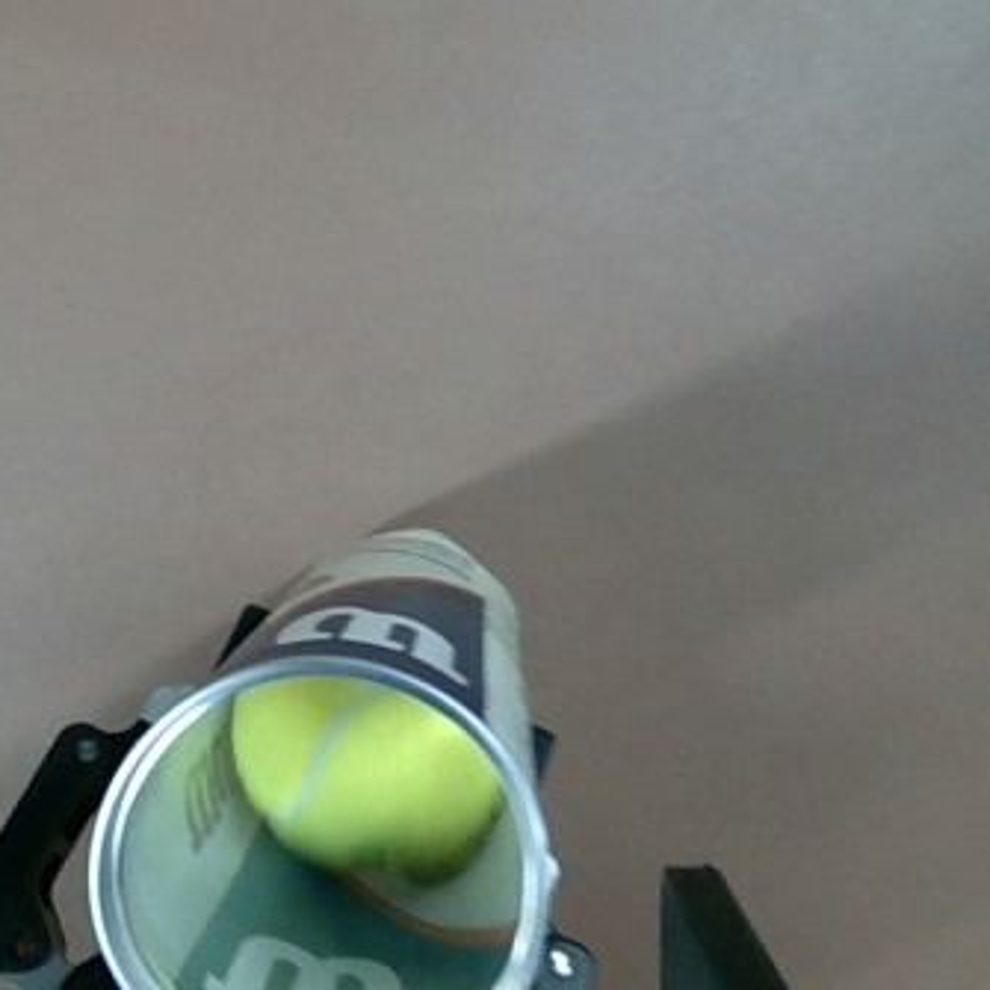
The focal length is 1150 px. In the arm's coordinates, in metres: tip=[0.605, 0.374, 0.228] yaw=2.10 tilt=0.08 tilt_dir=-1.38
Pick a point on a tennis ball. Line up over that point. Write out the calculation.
Tennis ball: pixel (359, 772)
Going straight down, the gripper lands at: (374, 727)
Error right in the image ≈ -0.003 m
Error up in the image ≈ -0.012 m
Image right, in the arm's axes = (cos(yaw), sin(yaw)) = (cos(2.10), sin(2.10)) = (-0.505, 0.863)
Image up, in the arm's axes = (-sin(yaw), cos(yaw)) = (-0.863, -0.505)
Move = error right × image right + error up × image up = -0.003 × (-0.505, 0.863) + (-0.012) × (-0.863, -0.505) = (0.012, 0.003) m
Target = tip + move = (0.605, 0.374) + (0.012, 0.003) = (0.617, 0.377) m
Length of the move = √(0.012² + 0.003²) = 0.012 m
Lined up already (within 0.02 m)? 0.012 < 0.02, so yes
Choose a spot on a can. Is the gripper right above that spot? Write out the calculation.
Can: pixel (299, 979)
Going straight down, the gripper lands at: (374, 727)
Error right in the image ≈ -0.015 m
Error up in the image ≈ -0.049 m
Image right, in the arm's axes = (cos(yaw), sin(yaw)) = (cos(2.10), sin(2.10)) = (-0.505, 0.863)
Image up, in the arm's axes = (-sin(yaw), cos(yaw)) = (-0.863, -0.505)
Move = error right × image right + error up × image up = -0.015 × (-0.505, 0.863) + (-0.049) × (-0.863, -0.505) = (0.050, 0.012) m
Target = tip + move = (0.605, 0.374) + (0.050, 0.012) = (0.655, 0.386) m
Length of the move = √(0.050² + 0.012²) = 0.051 m
Lined up (within 0.02 m)? 0.051 ≥ 0.02, so no
